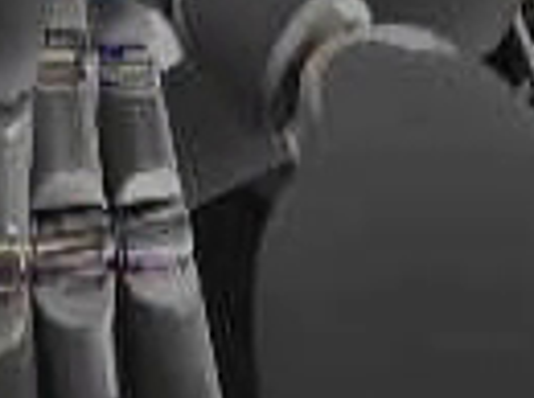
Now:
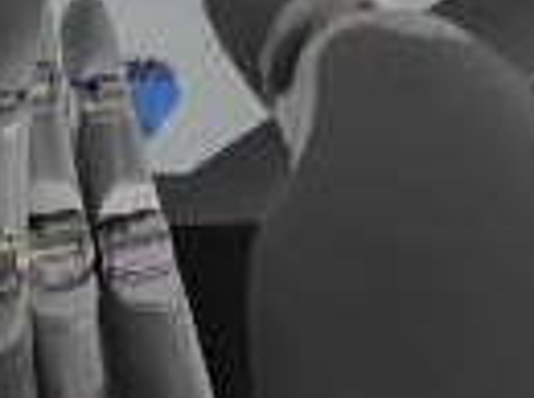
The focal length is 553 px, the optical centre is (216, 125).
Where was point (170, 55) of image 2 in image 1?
out of view
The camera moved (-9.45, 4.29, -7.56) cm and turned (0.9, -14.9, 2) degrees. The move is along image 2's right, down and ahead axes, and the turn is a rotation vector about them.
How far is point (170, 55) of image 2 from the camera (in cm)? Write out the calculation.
Match in image 1: out of view, so can't triangulate
Estimated depth: about 27.8 cm
